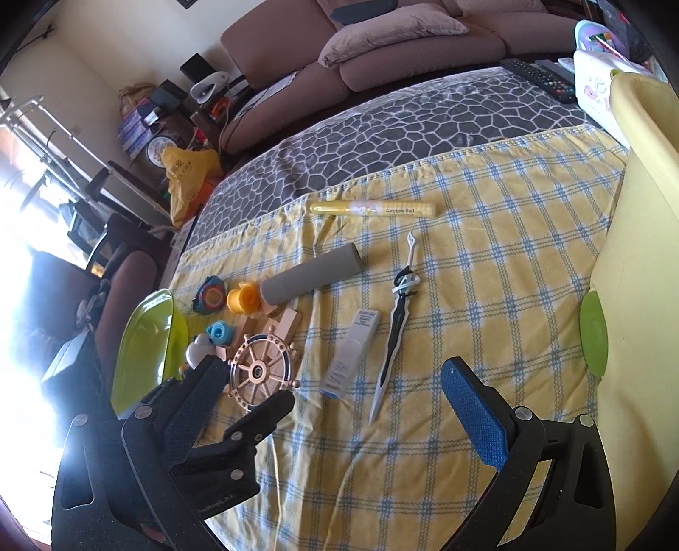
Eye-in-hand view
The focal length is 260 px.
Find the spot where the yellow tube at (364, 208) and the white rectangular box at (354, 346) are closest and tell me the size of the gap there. 94 mm.
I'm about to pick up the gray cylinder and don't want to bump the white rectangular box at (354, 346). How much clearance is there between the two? 34 mm.
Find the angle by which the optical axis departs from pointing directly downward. 41°.
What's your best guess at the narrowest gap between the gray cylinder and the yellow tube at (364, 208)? 48 mm.
